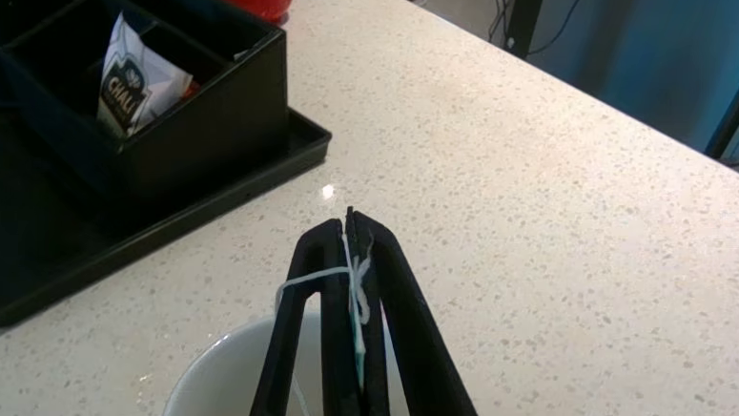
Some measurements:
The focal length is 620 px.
- Looking at this photo, would you say the cup at <217, 411> is nearer to the camera than pixel <303, 59>? Return JSON.
- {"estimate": true}
- Tell me the distance between pixel <250, 107> and pixel <303, 59>. I need it in centimetres. Return JSON.
- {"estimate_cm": 17.3}
- What's the depth of pixel <67, 161> in this frame? I need it in centimetres. Return JSON.
- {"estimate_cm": 39.2}
- Need depth of pixel <214, 208> from the camera. I need it in centimetres. Return JSON.
- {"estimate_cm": 36.7}
- the depth at pixel <215, 117>? I need it in centimetres. Return JSON.
- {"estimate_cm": 35.2}
- What's the as-the-crow-flies distance from pixel <215, 117> to the cup at <217, 411>? I need it in centimetres. Return JSON.
- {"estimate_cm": 20.6}
